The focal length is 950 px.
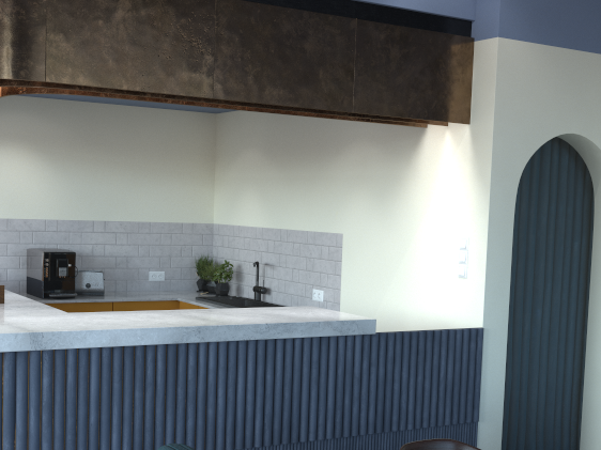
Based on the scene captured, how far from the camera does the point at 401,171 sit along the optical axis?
6.19m

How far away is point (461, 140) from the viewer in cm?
569

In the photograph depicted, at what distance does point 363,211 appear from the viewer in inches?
258

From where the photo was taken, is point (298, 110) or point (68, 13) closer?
point (68, 13)

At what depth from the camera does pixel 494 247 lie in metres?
5.51

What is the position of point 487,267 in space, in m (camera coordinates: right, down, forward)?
(1.08, 0.25, 5.48)

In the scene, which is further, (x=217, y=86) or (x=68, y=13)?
(x=217, y=86)

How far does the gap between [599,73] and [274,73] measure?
219 centimetres

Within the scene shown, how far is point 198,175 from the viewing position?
846 centimetres

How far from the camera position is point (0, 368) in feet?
13.5

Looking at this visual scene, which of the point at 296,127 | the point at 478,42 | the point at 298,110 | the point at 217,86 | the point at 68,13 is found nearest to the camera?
the point at 68,13

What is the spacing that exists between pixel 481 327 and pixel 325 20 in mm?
1948

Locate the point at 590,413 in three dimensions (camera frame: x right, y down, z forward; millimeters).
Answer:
(1914, 1240, 6170)

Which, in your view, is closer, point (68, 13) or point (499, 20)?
point (68, 13)

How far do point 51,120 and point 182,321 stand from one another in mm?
3687

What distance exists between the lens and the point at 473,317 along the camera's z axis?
5.56 m

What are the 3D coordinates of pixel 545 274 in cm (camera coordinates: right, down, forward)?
(160, 32, 617)

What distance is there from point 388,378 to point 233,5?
83.2 inches

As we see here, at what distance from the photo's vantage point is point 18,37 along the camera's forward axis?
428cm

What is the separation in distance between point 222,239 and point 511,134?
3491mm

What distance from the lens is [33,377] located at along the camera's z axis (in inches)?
162

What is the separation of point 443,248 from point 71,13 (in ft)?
8.62

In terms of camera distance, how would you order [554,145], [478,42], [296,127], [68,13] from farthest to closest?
[296,127], [554,145], [478,42], [68,13]
